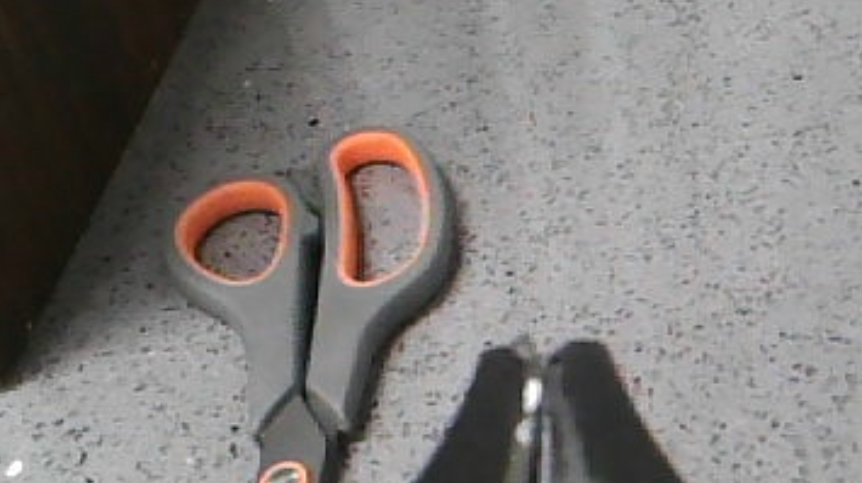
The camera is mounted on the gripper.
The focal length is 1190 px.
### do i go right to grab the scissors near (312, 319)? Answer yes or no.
no

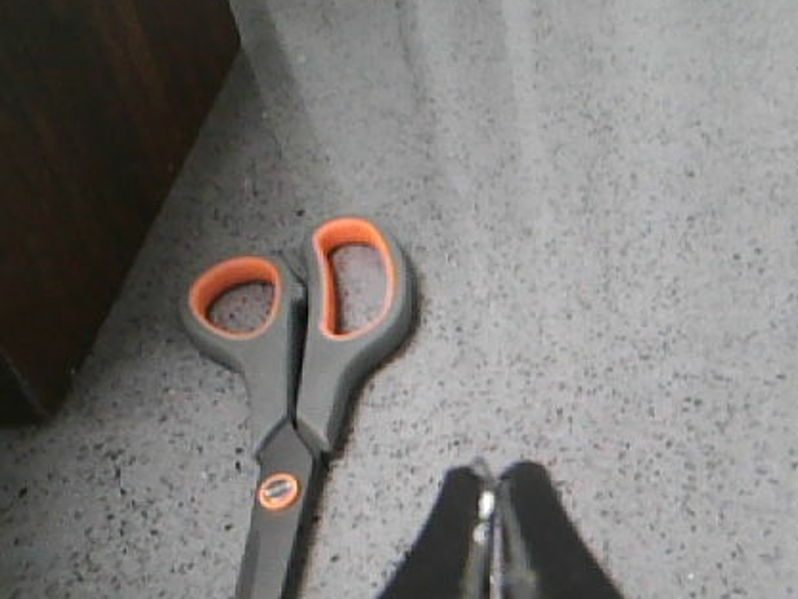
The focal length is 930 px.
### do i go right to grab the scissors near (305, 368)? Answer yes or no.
no

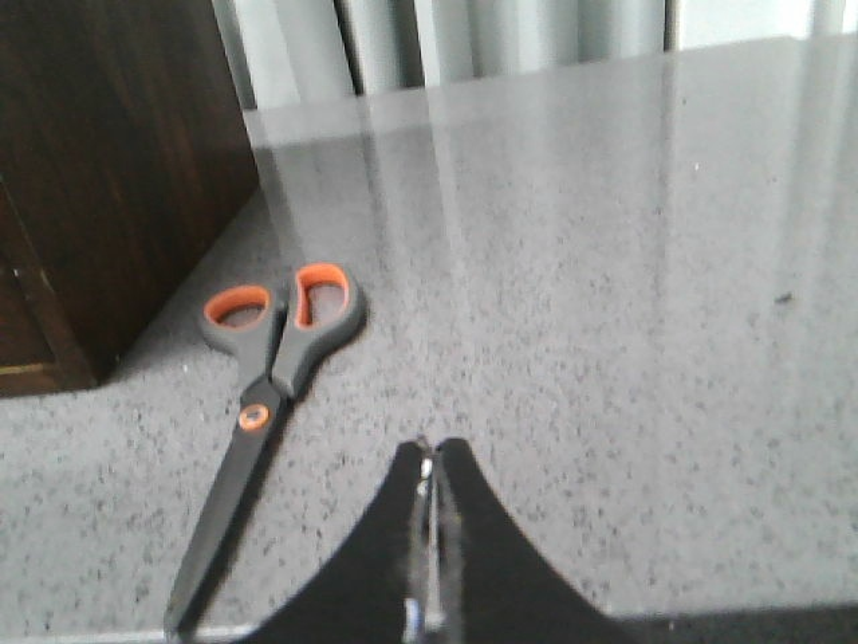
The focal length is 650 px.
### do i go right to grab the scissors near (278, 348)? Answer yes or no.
no

